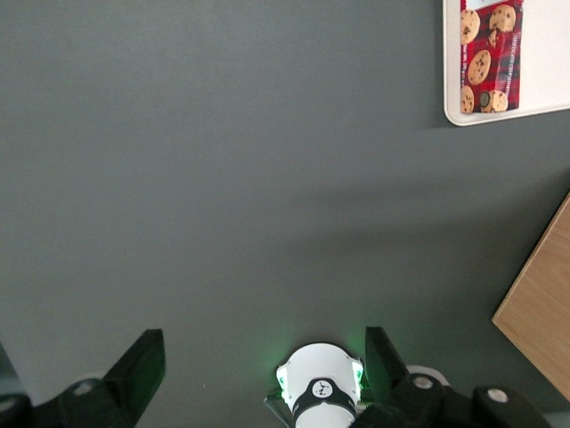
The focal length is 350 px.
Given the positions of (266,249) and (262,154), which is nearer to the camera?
(262,154)

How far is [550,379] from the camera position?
0.55 m

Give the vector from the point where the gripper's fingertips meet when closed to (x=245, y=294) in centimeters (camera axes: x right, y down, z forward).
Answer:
(-7.3, 10.2, 53.7)

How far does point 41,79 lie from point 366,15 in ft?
1.73

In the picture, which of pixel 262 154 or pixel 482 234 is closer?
pixel 262 154

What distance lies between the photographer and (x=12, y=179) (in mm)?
614

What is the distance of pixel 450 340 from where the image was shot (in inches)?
29.27

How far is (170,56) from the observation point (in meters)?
0.55

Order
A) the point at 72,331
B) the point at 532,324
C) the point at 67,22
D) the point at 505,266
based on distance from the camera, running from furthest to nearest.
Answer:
the point at 72,331 → the point at 505,266 → the point at 532,324 → the point at 67,22

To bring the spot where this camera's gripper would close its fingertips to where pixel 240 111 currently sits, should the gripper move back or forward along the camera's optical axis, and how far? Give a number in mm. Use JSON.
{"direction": "forward", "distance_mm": 411}

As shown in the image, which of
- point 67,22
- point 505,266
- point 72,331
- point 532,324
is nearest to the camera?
point 67,22

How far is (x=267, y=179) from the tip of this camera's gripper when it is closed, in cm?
47.0

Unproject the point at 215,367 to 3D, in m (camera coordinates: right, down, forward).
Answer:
(-0.162, 0.333, 0.769)

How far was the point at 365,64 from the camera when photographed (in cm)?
55.0

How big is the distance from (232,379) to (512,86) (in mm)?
773

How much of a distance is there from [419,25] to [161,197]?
515 millimetres

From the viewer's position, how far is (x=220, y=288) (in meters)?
0.69

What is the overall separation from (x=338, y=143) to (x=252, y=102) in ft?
0.53

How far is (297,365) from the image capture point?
0.71 metres

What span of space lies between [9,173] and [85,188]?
0.13m

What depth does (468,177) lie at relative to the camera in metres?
0.62

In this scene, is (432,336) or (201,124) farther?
(432,336)

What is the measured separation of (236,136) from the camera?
589mm

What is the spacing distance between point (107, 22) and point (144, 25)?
57 mm

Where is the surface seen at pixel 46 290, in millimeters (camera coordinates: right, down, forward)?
(-488, 145, 696)

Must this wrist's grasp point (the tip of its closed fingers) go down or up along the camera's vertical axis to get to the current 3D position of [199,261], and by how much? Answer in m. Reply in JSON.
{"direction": "down", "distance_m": 0.031}

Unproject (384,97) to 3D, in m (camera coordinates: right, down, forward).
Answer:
(0.160, -0.199, 0.568)
